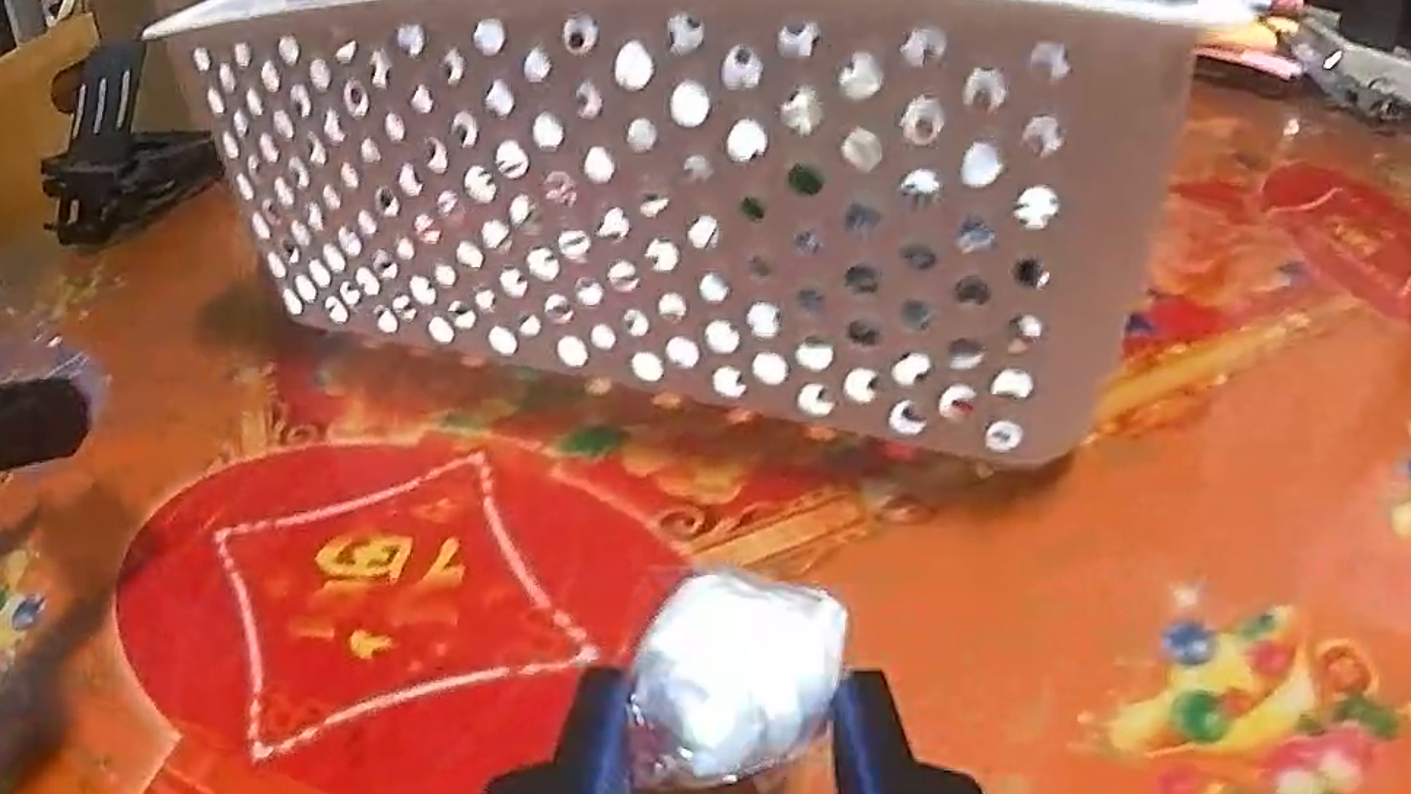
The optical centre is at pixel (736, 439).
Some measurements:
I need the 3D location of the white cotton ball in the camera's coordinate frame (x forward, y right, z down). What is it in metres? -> (0.113, 0.001, 0.028)
